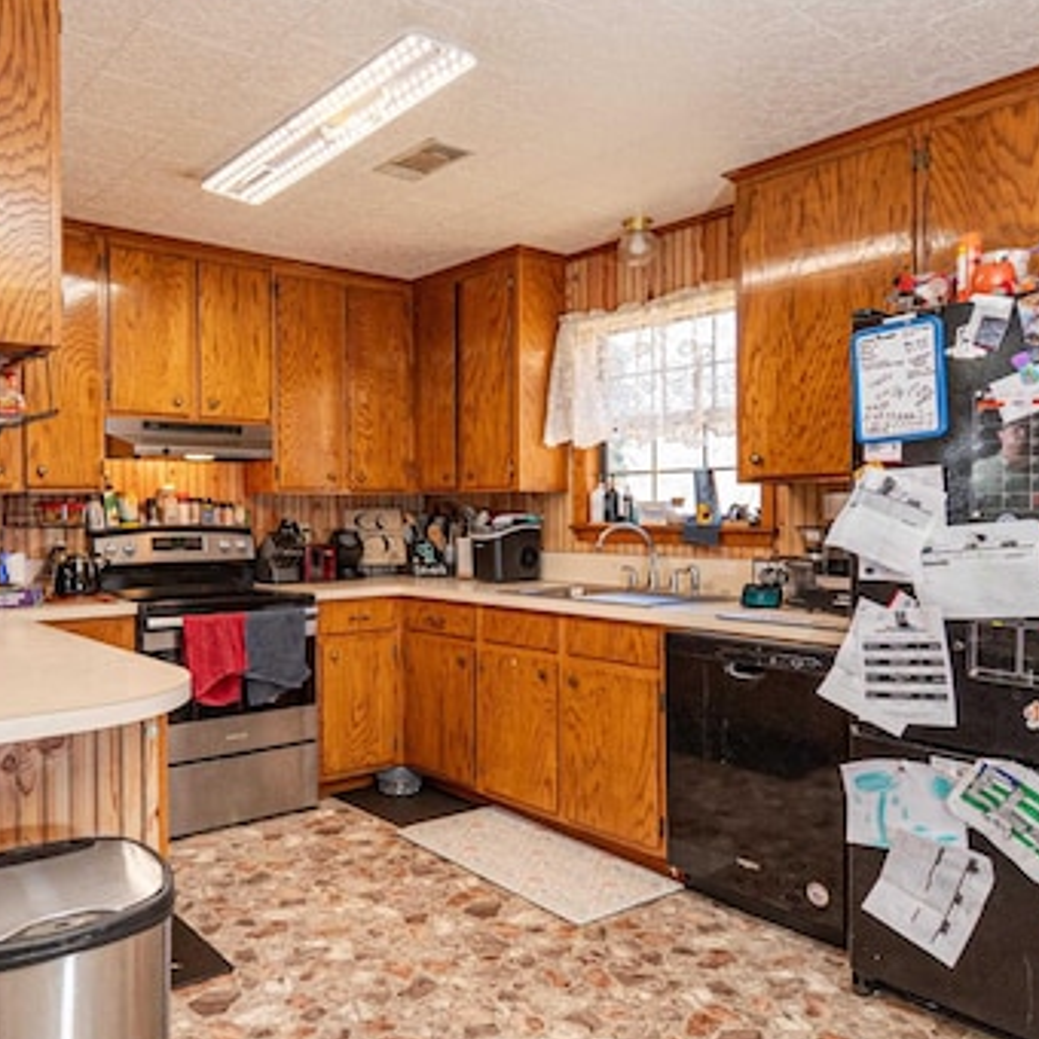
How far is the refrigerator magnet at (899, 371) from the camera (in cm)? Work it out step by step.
Edges: (900, 315), (900, 444)
Physical span ≈ 33.2 cm
Apparent span = 444 − 315 = 129 px
Focal length ≈ 950 px
Distance = focal length × physical span ÷ apparent span = 950 × 33.2 ÷ 129 = 244.5 cm
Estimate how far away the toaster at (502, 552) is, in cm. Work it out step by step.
Edges: (470, 551), (542, 551)
Physical span ≈ 34.1 cm
Apparent span = 542 − 470 = 72 px
Distance = focal length × physical span ÷ apparent span = 950 × 34.1 ÷ 72 = 449.9 cm
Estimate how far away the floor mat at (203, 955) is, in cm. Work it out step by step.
Edges: (179, 914), (179, 990)
Physical span ≈ 21.6 cm
Apparent span = 990 − 914 = 76 px
Distance = focal length × physical span ÷ apparent span = 950 × 21.6 ÷ 76 = 270.0 cm
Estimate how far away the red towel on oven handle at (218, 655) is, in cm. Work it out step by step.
Edges: (214, 613), (214, 708)
Physical span ≈ 38.2 cm
Apparent span = 708 − 613 = 95 px
Distance = focal length × physical span ÷ apparent span = 950 × 38.2 ÷ 95 = 382.0 cm
